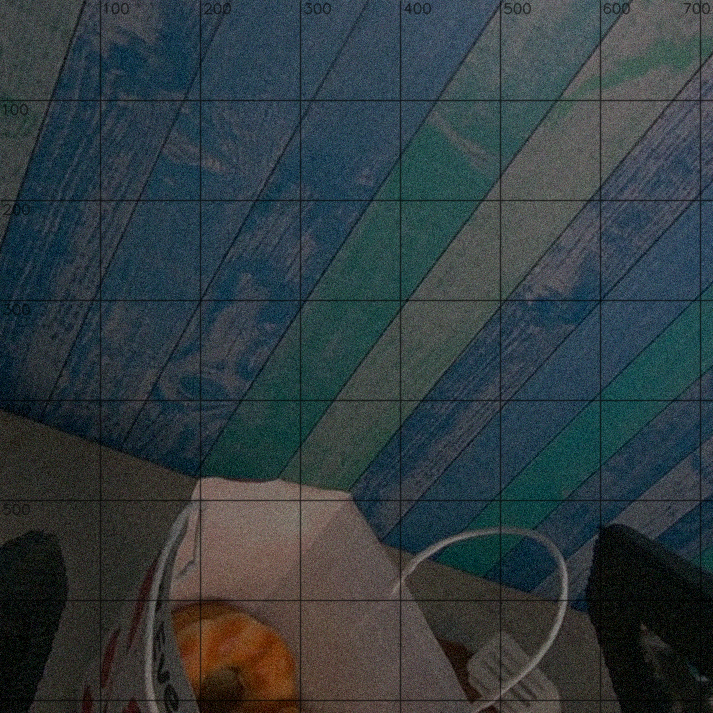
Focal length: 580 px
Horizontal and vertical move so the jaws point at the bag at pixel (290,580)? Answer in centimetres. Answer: Left: 2.6 cm, then down: 27.1 cm.
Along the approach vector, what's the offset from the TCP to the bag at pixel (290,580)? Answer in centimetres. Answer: 23.9 cm.
